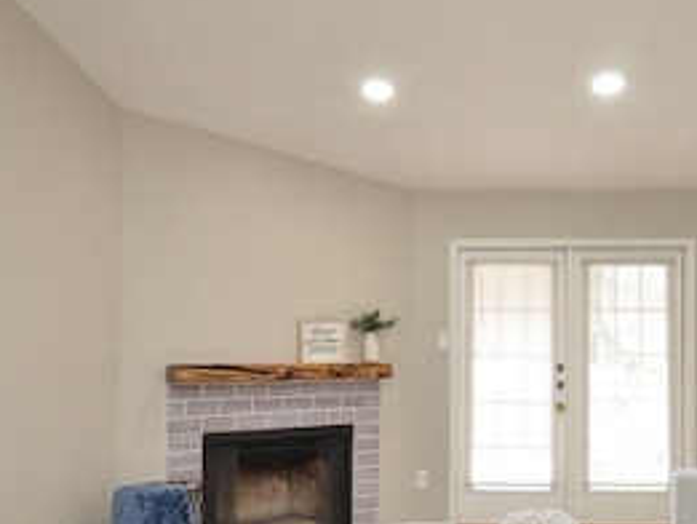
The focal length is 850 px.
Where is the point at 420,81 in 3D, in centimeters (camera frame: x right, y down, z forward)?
(41, -94, 463)

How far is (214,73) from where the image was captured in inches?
183

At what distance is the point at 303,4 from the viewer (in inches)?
158

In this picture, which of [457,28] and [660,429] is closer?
[457,28]

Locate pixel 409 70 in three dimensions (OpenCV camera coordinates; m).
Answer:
(0.34, -0.98, 4.53)

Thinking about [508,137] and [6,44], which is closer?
[6,44]

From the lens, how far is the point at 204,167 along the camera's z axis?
5296 mm

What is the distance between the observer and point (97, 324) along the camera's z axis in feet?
15.6

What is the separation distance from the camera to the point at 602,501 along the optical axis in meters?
5.68

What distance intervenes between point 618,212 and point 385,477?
246cm

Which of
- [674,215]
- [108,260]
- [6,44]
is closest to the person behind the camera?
[6,44]

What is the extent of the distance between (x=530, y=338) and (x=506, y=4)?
266cm

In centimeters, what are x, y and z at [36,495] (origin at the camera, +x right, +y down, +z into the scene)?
(-141, 109, 409)

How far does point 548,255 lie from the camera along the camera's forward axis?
19.4ft

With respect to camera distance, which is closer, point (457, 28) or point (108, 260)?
point (457, 28)

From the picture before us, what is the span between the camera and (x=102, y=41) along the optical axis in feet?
14.5

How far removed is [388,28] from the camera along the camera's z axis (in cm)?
417

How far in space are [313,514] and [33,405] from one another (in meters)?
2.14

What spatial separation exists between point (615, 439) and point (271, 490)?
2391 mm

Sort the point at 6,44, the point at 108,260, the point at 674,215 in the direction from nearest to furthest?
1. the point at 6,44
2. the point at 108,260
3. the point at 674,215

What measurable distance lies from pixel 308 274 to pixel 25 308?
194 centimetres

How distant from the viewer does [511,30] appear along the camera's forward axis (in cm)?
412

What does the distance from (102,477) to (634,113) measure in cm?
357
